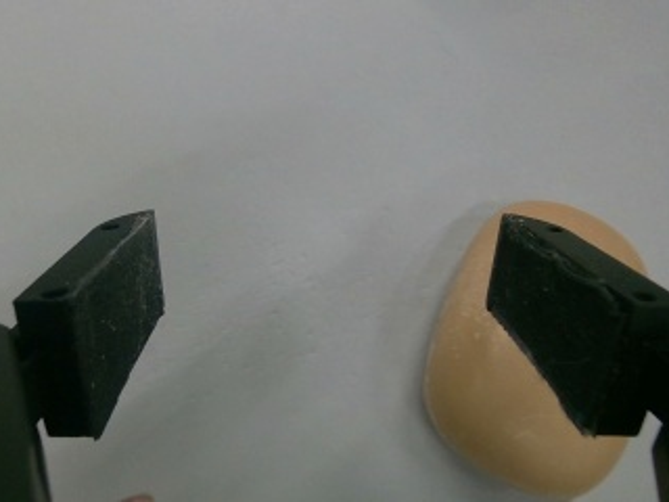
Is the spot at (51, 19) or the spot at (471, 260) the nearer one? spot at (471, 260)
The spot at (134, 425) is how far from the spot at (417, 356), in cm? Leave out the unit. 8.9
Work out how far the spot at (300, 118) is from the camera's viewpoint. Give it in cm. Leave out the unit. 19.0
Which lies at the greater depth: the spot at (151, 86) or the spot at (90, 199)? spot at (151, 86)
Who is nearer to the camera, the spot at (417, 356) or the spot at (134, 425)? spot at (134, 425)
Kindly provide the distance between the spot at (90, 199) and the spot at (300, 118). Give it in cm. Leave out the unit. 8.9
